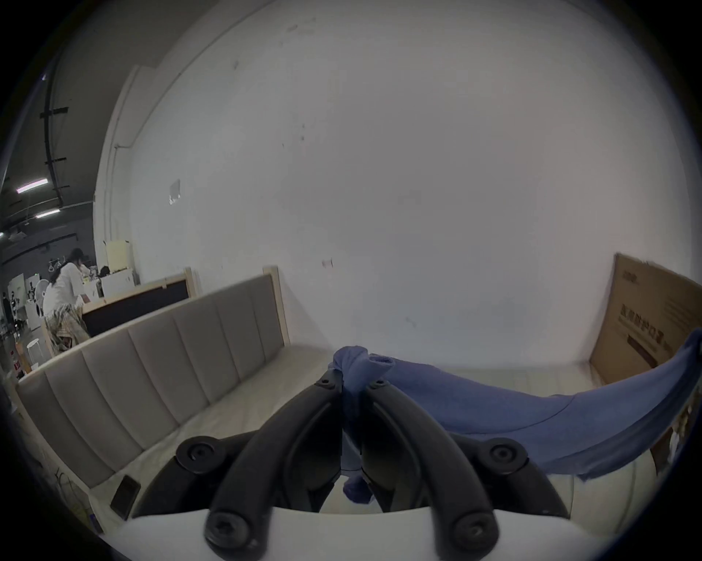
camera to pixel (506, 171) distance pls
Maybe 482 millimetres.
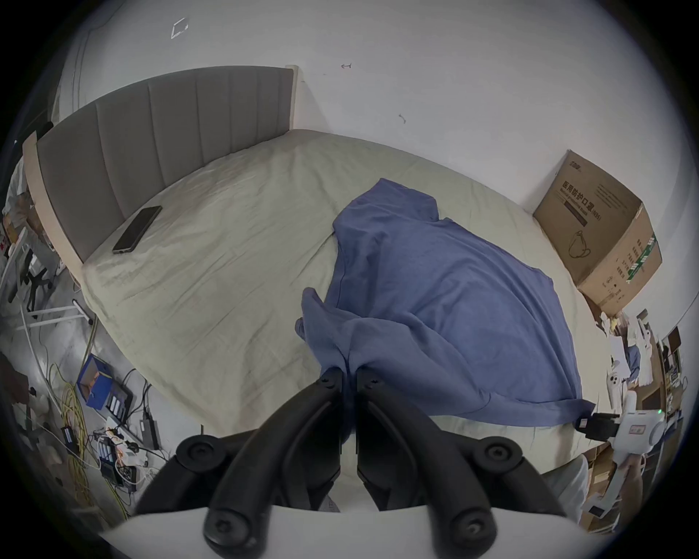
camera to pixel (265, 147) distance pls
Maybe 653 millimetres.
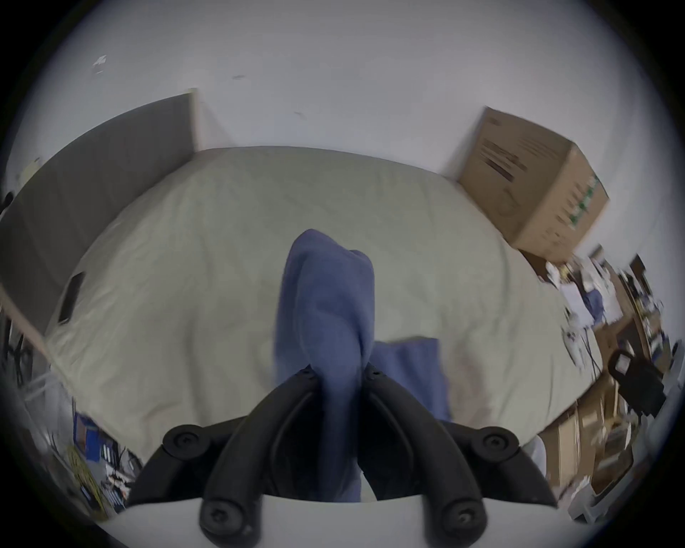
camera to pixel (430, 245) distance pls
Maybe 477 millimetres.
